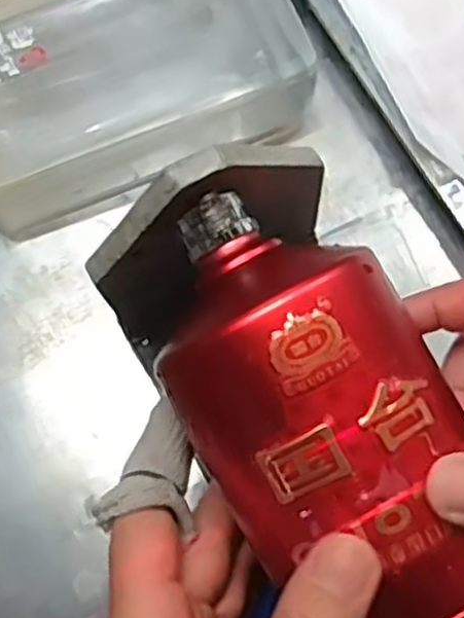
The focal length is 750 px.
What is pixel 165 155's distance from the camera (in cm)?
36.1

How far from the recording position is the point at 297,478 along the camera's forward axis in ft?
0.702

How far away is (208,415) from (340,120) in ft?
0.678

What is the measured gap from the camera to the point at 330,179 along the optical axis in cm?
37.8

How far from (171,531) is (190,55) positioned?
0.727ft

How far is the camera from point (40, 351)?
366 mm

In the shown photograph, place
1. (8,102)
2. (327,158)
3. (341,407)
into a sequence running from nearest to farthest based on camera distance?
(341,407), (8,102), (327,158)

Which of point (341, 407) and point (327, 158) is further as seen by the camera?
point (327, 158)

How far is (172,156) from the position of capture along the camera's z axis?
36.3 centimetres

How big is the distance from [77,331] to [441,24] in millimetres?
248

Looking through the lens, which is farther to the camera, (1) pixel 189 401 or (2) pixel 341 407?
(1) pixel 189 401

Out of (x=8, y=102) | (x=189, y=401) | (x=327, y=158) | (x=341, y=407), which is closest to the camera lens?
(x=341, y=407)

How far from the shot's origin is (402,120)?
0.362 metres

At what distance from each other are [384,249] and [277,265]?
0.402 feet

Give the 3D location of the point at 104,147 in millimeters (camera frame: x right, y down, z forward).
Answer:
(-60, -76, 347)

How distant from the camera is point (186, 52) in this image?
1.152 ft

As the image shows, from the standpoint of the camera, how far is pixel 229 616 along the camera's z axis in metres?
0.261

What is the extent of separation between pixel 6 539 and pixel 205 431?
0.508 feet

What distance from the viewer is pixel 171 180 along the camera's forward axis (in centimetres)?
24.1

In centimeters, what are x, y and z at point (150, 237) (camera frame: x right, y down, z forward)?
(-2.9, -2.5, 26.2)

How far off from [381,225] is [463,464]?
0.570 ft

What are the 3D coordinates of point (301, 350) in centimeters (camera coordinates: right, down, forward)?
(2.0, 1.1, 21.2)
